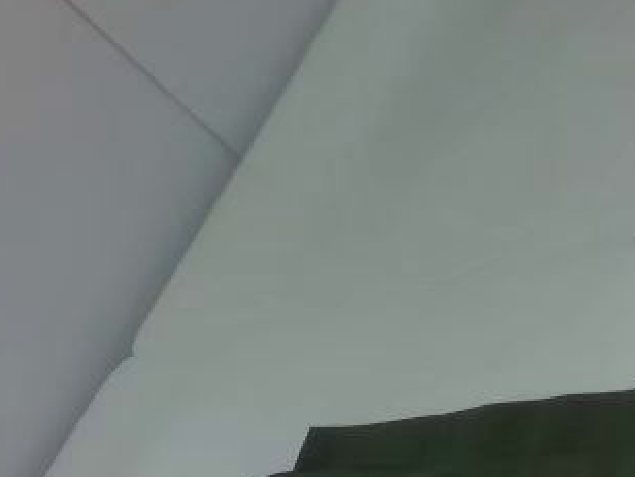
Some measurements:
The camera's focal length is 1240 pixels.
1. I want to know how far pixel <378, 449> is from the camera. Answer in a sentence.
It's roughly 62.8 centimetres from the lens.
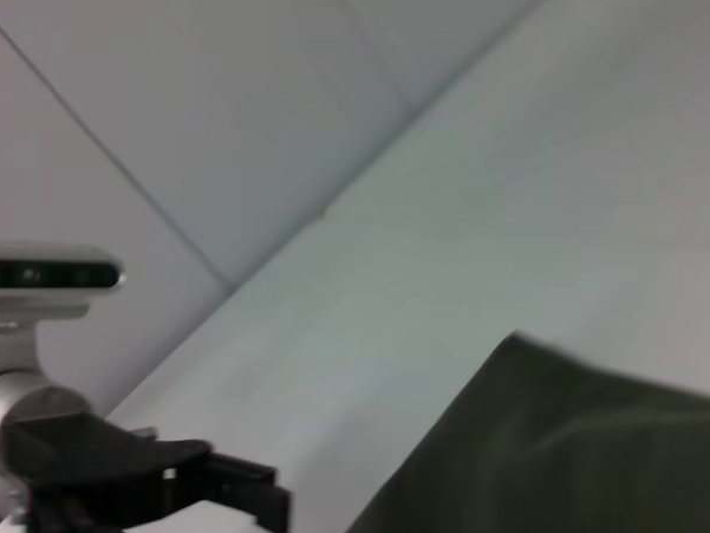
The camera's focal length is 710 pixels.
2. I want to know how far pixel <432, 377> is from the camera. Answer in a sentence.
It's roughly 54.9 centimetres from the lens.
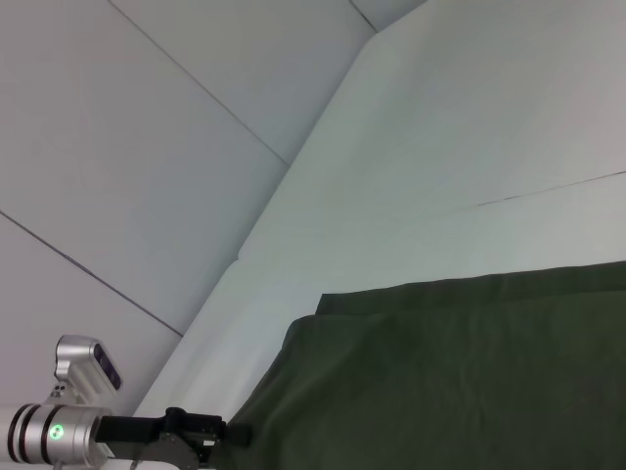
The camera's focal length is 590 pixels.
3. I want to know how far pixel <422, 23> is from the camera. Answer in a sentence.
It's roughly 108.4 centimetres from the lens.
